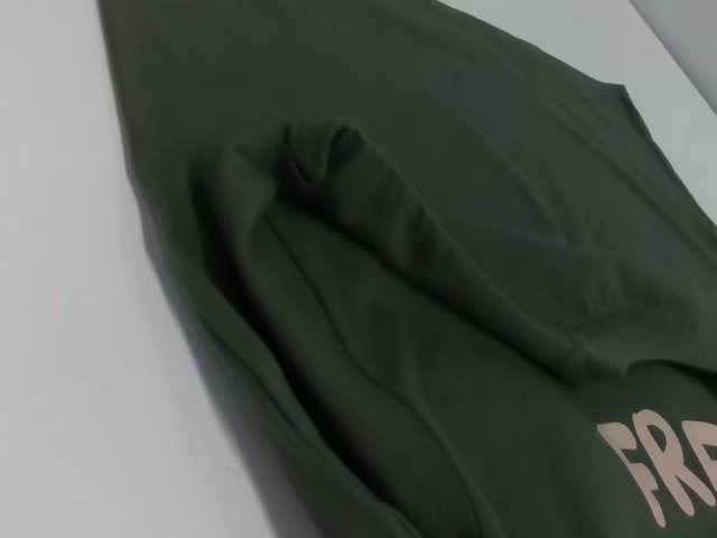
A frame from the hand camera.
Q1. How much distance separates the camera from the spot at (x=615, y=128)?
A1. 0.595 meters.

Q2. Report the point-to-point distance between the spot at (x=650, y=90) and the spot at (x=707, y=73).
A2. 0.202 meters.

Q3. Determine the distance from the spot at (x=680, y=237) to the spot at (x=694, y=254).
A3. 0.017 meters.

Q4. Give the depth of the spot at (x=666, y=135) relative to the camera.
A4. 0.677 meters.

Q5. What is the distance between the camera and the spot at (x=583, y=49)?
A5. 0.687 meters.

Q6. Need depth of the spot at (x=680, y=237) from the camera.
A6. 0.514 meters.

